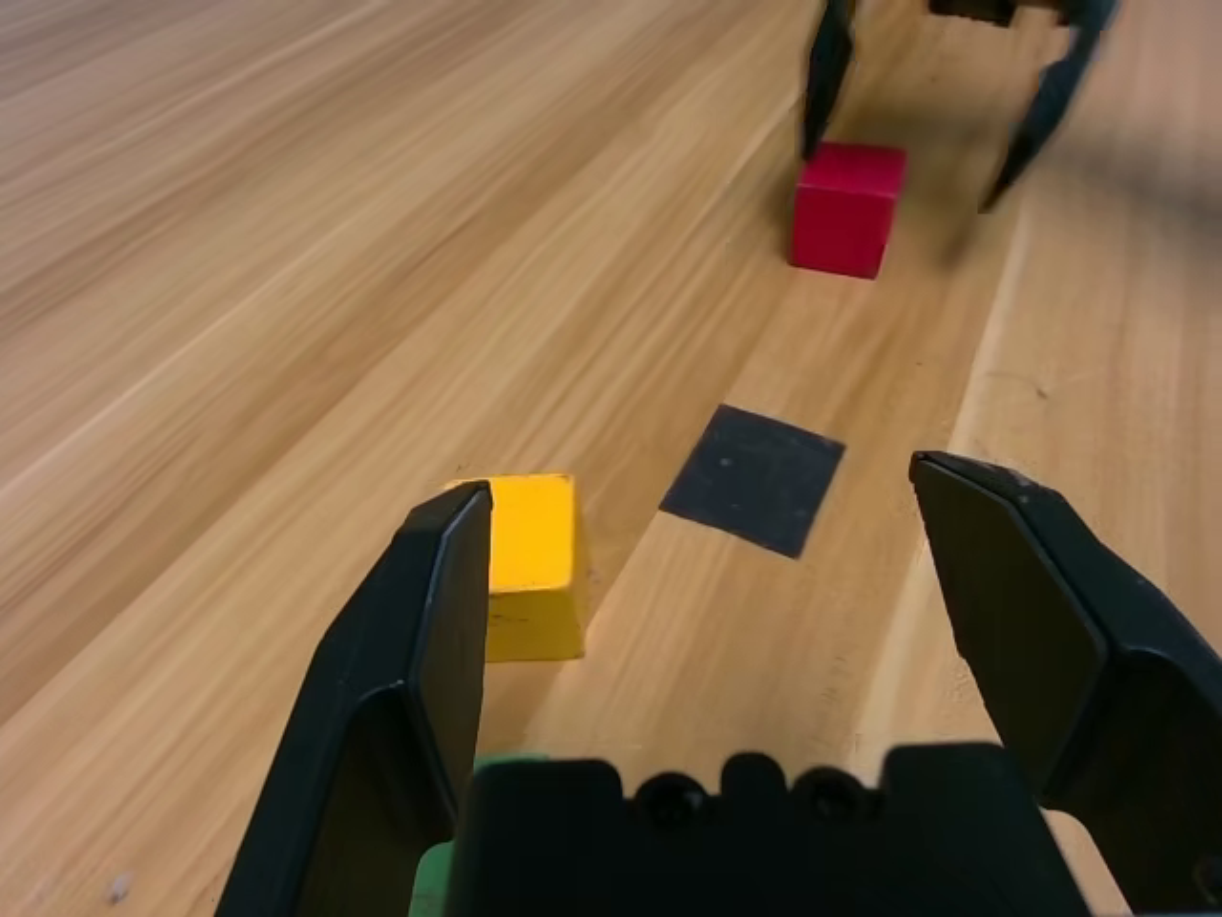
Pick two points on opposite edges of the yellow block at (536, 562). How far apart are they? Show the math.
Physical size ~ 5.5 cm
Endpoints: (536, 474), (536, 660)
Size in the image = 660 - 474 = 186 px
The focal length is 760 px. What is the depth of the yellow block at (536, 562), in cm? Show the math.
Depth = focal length * physical size / size in the image = 760 * 5.5 / 186 = 22.5 cm
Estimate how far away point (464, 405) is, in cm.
30.2
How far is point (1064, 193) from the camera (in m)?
0.36
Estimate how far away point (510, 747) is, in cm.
20.9
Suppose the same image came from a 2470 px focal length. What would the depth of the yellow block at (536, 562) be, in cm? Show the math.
Depth = focal length * physical size / size in the image = 2470 * 5.5 / 186 = 73.0 cm
